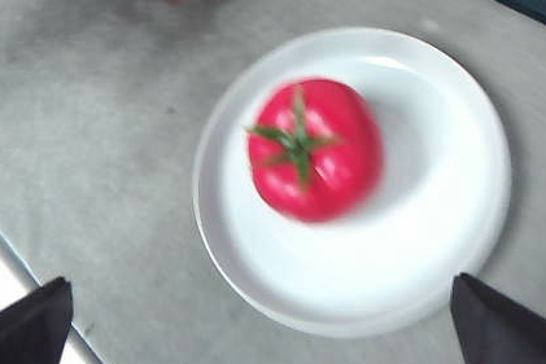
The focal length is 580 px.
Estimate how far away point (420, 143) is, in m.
0.346
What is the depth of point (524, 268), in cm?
30.7
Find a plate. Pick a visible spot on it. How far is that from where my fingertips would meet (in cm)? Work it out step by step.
Where the fingertips would meet: at (266, 294), depth ≈ 12.3 cm
Plate: at (433, 233), depth ≈ 32.6 cm
Forward = object depth − fingertip depth = 32.6 − 12.3 = 20.3 cm
Right of the fingertips ≈ 9.5 cm
Down from the fingertips ≈ 1.5 cm
Total distance = √(forward² + right² + down²) = √(20.3² + 9.5² + 1.5²) = 22.5 cm
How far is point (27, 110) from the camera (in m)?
0.476
